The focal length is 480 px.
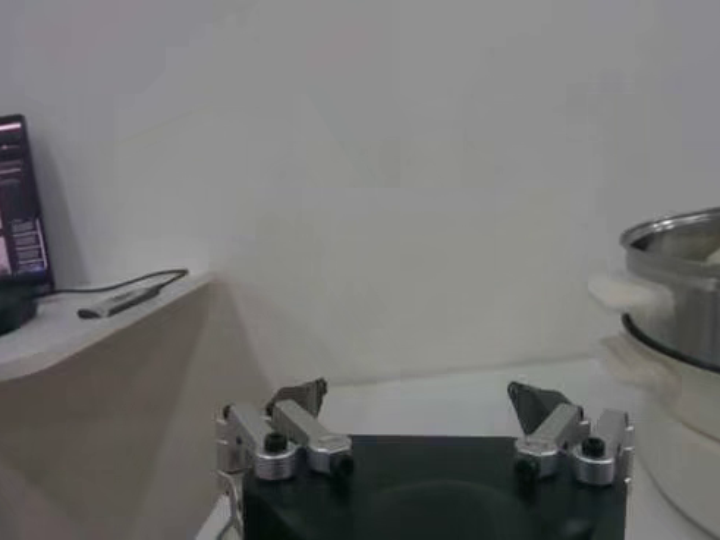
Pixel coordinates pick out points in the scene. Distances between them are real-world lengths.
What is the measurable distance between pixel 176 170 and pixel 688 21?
2.339 ft

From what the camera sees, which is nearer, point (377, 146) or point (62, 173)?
point (377, 146)

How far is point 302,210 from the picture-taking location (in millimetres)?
701

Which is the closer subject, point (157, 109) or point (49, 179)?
point (157, 109)

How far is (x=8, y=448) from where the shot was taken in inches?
34.40

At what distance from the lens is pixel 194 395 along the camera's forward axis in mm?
793

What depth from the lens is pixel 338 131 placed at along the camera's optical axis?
26.40 inches

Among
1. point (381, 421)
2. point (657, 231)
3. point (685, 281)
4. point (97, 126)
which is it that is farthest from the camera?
point (97, 126)

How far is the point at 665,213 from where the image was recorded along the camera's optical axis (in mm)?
615

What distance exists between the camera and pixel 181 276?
66.7 cm

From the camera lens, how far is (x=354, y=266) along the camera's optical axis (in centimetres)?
70.4

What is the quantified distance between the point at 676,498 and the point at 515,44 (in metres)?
0.539

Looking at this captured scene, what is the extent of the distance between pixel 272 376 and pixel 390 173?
360 mm

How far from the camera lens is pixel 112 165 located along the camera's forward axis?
736 mm

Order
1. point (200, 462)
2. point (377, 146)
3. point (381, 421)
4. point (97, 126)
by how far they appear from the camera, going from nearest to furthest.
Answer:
point (381, 421) < point (377, 146) < point (97, 126) < point (200, 462)

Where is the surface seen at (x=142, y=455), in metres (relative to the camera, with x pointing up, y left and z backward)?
(-0.309, 0.359, -0.833)

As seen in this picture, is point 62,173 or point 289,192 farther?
point 62,173

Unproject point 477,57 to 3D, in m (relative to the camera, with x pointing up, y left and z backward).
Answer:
(0.278, -0.155, -0.621)

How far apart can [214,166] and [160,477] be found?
528 mm

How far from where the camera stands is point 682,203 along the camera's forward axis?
609mm

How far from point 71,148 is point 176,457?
508 millimetres

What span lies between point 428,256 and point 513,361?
19.9cm

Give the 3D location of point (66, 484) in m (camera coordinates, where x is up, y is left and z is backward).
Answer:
(-0.370, 0.503, -0.872)
